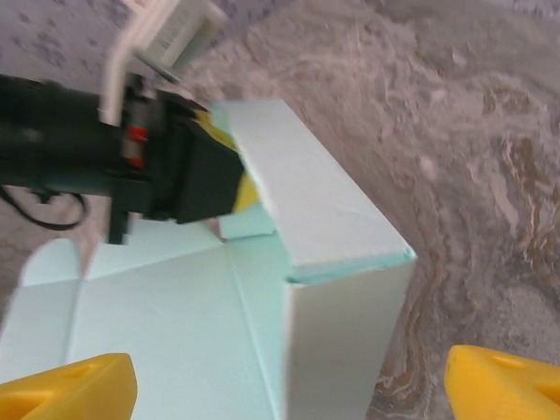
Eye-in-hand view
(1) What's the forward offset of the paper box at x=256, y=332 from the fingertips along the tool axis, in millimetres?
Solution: 94 millimetres in the pointing direction.
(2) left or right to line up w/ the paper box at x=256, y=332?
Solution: Left for the paper box at x=256, y=332.
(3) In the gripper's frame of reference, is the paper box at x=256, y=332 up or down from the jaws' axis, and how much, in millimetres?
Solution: Move 72 millimetres down.
